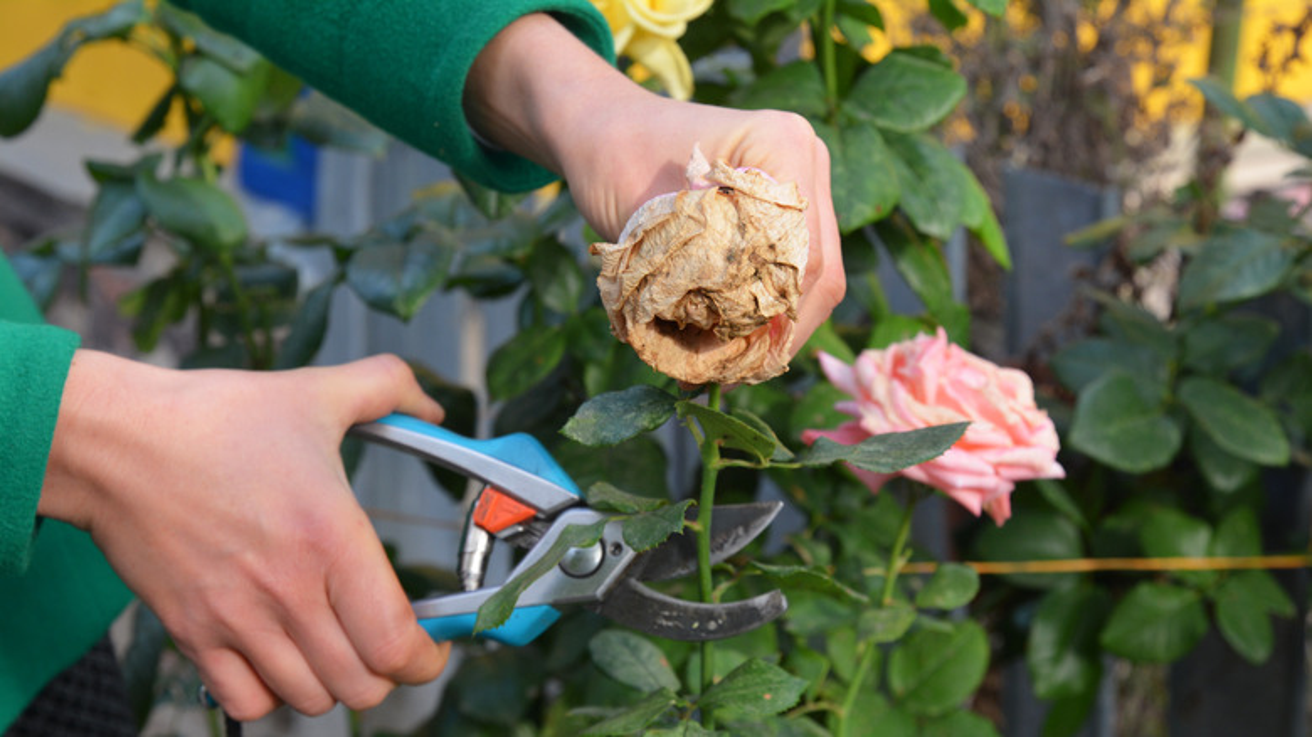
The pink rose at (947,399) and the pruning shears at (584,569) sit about 5.2 in from each other.
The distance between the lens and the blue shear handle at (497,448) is 18.6 in.
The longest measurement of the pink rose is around 3.5 in.
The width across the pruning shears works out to 2.0 in.
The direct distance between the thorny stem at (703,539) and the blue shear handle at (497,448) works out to 3.5 in.
